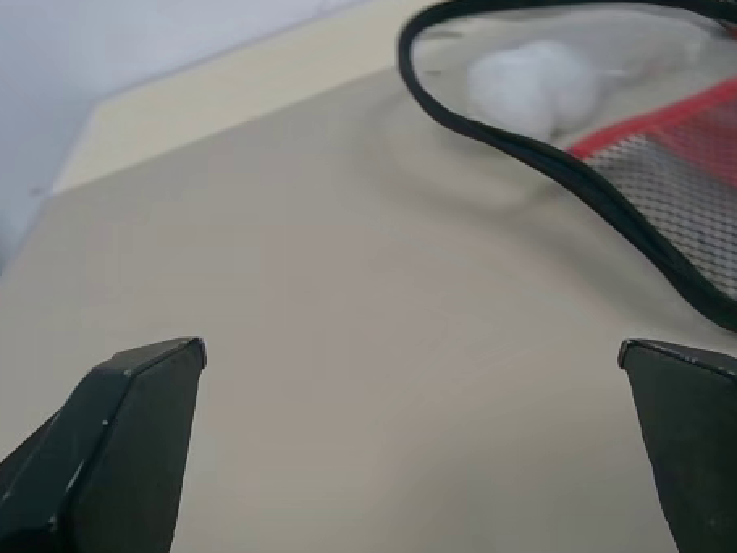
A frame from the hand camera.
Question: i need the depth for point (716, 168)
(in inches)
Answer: 9.1

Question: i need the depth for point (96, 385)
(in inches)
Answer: 2.9

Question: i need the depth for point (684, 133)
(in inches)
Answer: 9.9

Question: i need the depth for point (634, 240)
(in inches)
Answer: 7.7

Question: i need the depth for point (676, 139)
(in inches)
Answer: 9.8

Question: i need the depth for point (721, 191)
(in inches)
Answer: 8.8

